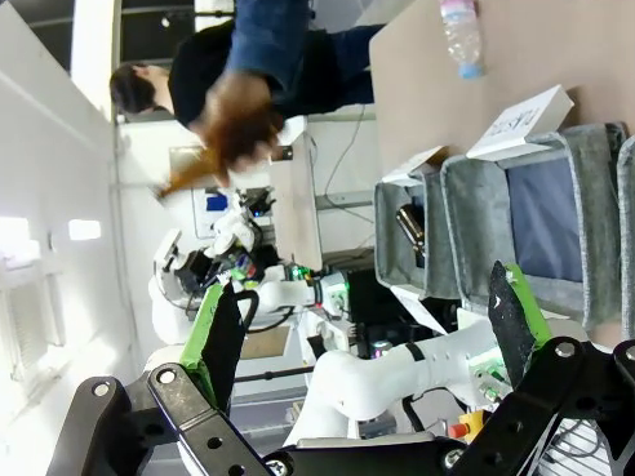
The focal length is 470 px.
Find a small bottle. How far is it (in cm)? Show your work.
Position in the image: (457, 5)
Edge pixels: (444, 31), (478, 26)
Size in pixels = sqrt((478 - 444)^2 + (31 - 26)^2) = 34 px
Physical size ≈ 5.5 cm
Distance from the camera = focal length * physical size / size in pixels = 470 * 5.5 / 34 = 76.0 cm
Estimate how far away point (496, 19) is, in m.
0.680
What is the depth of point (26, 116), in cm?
266.0
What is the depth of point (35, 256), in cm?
255.2
